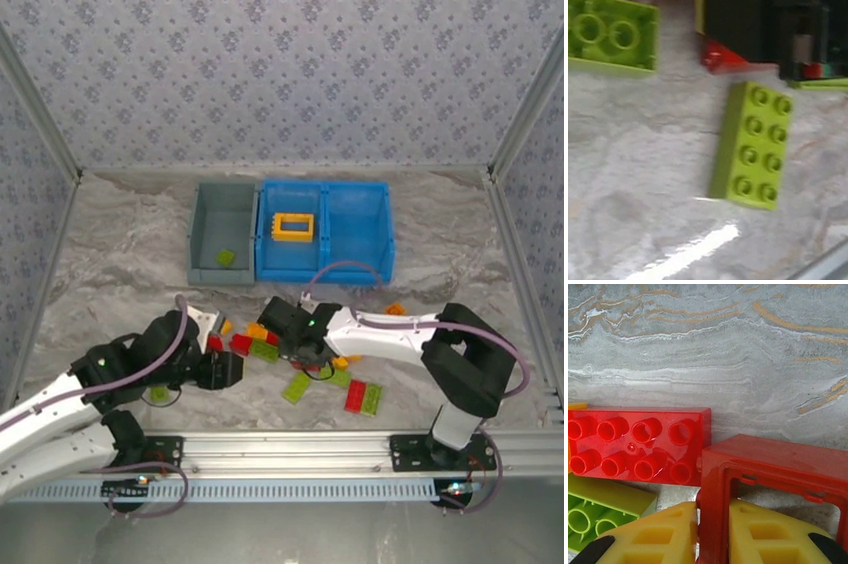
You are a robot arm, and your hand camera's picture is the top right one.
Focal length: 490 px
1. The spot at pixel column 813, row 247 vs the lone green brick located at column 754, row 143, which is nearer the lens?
the lone green brick located at column 754, row 143
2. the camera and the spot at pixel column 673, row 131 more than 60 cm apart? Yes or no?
no
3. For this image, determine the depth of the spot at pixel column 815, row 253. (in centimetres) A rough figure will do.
about 30 cm
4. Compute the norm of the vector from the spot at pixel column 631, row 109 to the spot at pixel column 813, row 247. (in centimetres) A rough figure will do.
about 14 cm
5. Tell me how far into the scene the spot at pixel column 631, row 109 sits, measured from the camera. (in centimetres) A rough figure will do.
about 24 cm
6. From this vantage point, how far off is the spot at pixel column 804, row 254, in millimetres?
about 294 mm
